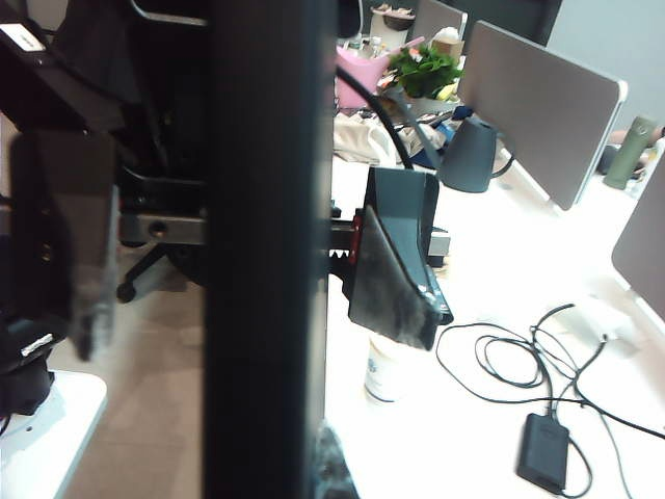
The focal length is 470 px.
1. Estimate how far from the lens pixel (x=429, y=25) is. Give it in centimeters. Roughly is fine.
265
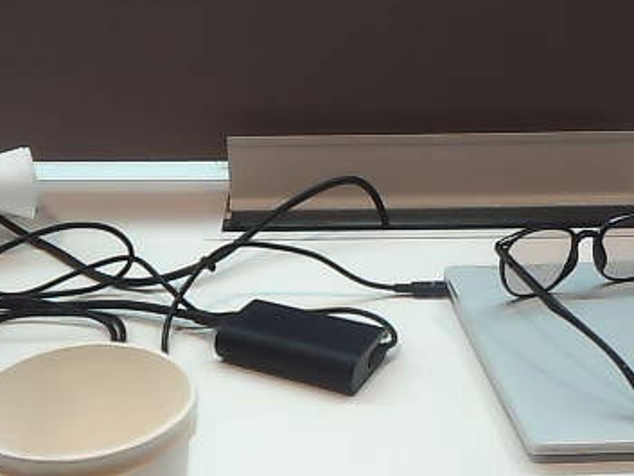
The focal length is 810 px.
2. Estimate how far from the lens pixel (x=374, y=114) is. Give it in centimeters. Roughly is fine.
76
